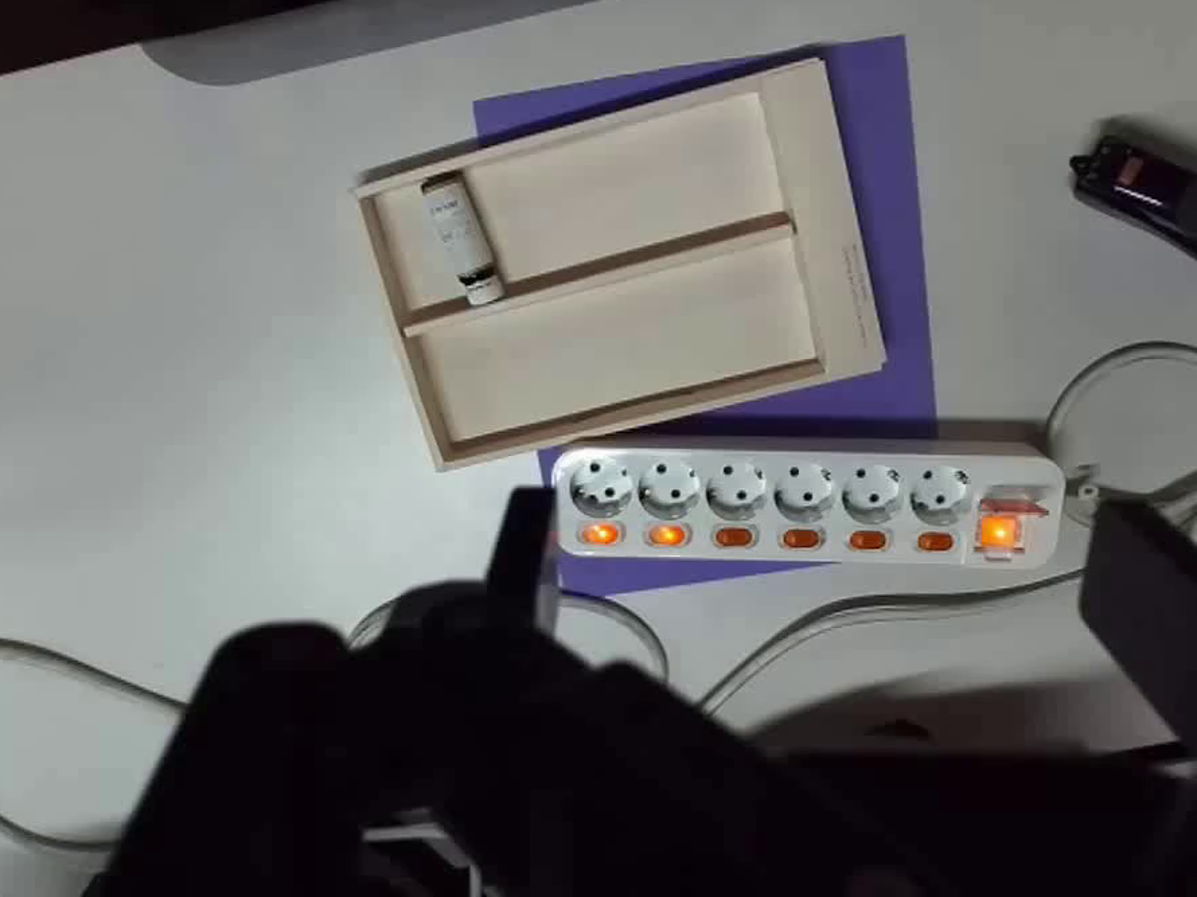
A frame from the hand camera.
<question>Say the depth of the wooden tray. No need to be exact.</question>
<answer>Roughly 587 millimetres.</answer>
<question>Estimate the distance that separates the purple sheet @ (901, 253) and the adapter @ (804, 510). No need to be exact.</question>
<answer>Looks like 169 millimetres.</answer>
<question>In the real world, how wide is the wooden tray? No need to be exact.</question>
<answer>186 millimetres, roughly.</answer>
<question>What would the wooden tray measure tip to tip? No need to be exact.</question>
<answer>Best guess, 288 millimetres.</answer>
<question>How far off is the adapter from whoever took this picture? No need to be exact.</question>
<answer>That's 619 millimetres.</answer>
